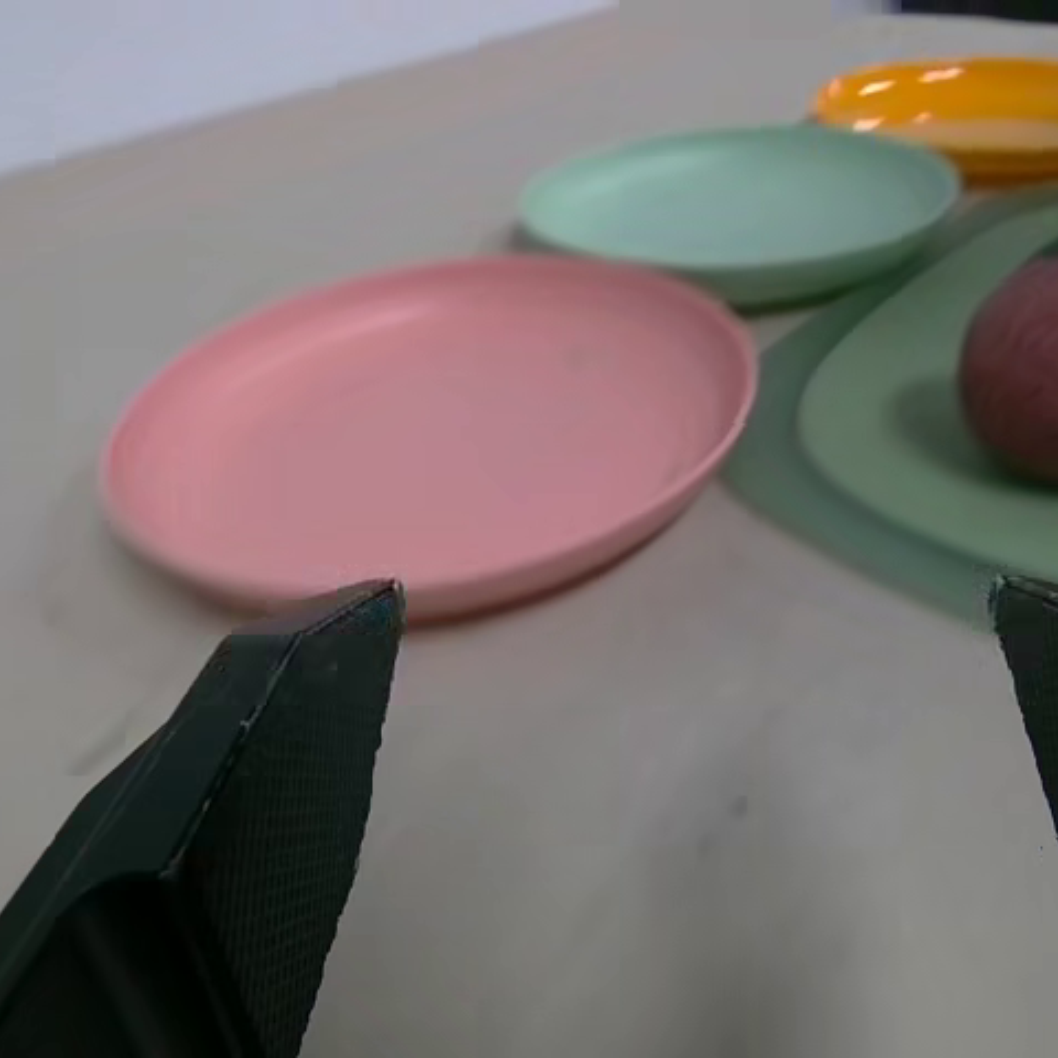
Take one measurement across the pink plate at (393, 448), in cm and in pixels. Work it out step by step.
True size ≈ 17.9 cm
Opposite edges: (102, 497), (754, 388)
Size in pixels = sqrt((754 - 102)^2 + (497 - 388)^2) = 661 px
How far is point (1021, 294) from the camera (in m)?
0.215
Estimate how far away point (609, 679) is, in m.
0.193
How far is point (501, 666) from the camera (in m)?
0.197
